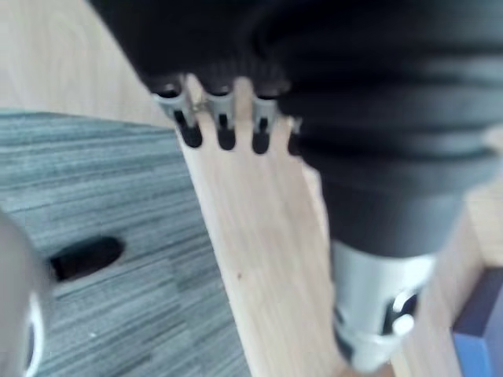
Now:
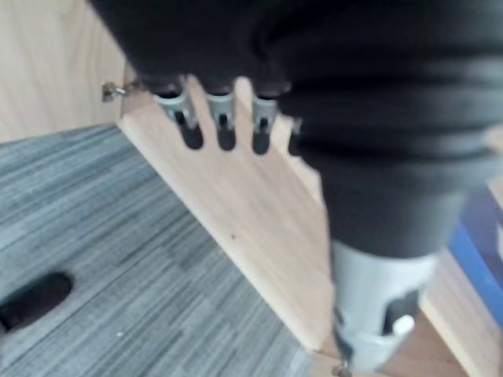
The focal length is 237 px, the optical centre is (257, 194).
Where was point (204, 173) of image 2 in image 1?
[236, 204]
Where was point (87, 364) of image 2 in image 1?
[50, 354]
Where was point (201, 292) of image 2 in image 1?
[186, 321]
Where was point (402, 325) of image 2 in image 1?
on the gripper
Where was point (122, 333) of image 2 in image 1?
[95, 335]
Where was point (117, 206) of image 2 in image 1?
[144, 205]
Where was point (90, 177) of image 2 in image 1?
[133, 169]
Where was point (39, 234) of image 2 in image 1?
[64, 207]
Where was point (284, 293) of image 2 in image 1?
[268, 357]
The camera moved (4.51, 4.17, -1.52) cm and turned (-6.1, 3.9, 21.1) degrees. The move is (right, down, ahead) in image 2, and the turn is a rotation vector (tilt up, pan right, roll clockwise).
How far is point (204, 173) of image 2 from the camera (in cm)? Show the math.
In image 1: (236, 204)
Lens distortion: small
Without the rotation = (236, 204) rotated by (6.1, -3.9, -21.1) degrees = (220, 189)
Parallax in x = 220 - 204 = 16 px
Pixels from centre = 220 - 257 = -37 px
Depth = (focal length * move right - pixels from centre * move ahead) / parallax = (237 * 4.51 - (-37) * (-1.52)) / 16 = (1068.87 - 56.24) / 16 = 1012.63 / 16 = 63.3 cm
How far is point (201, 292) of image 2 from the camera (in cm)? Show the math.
In image 1: (186, 321)
Lens distortion: small
Without the rotation = (186, 321) rotated by (6.1, -3.9, -21.1) degrees = (217, 311)
Parallax in y = 311 - 292 = 19 px
Pixels from centre = 311 - 194 = 117 px
Depth = (focal length * move down - pixels from centre * move ahead) / parallax = (237 * 4.17 - 117 * (-1.52)) / 19 = (988.29 - (-177.84)) / 19 = 1166.13 / 19 = 61.4 cm
